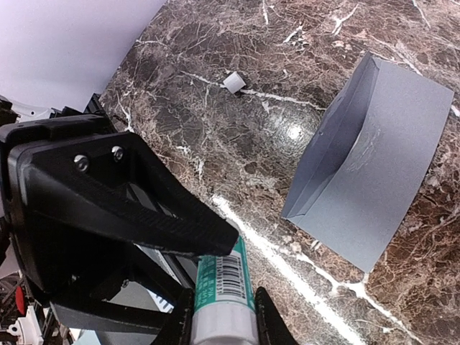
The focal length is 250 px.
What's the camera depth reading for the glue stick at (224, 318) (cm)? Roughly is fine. About 7 centimetres.
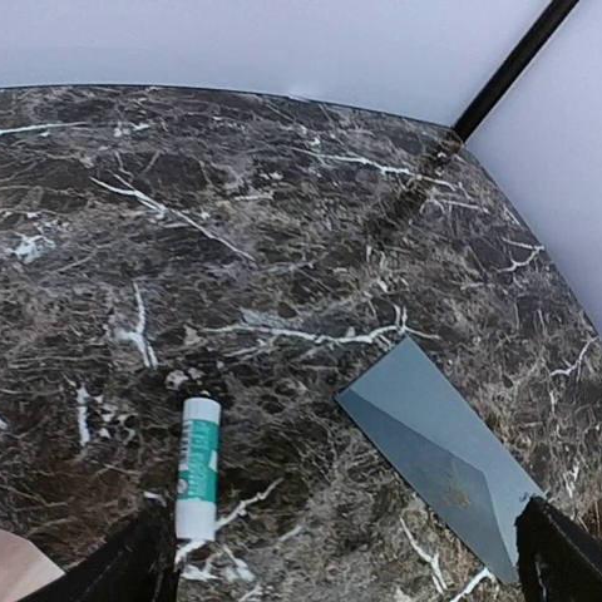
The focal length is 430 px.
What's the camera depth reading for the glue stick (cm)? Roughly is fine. About 22 centimetres.
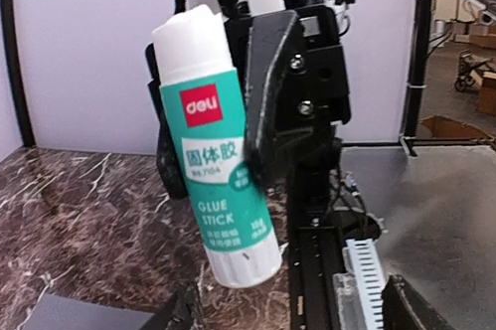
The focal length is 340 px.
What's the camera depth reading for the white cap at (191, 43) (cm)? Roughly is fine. About 9 centimetres.
